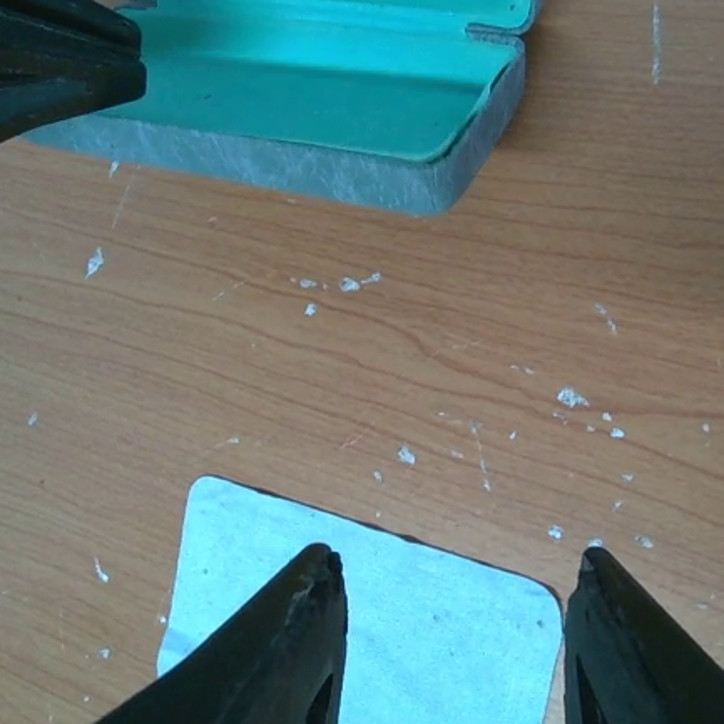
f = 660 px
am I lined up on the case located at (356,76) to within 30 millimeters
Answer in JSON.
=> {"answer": false}
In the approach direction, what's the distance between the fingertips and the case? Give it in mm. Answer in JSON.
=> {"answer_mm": 155}
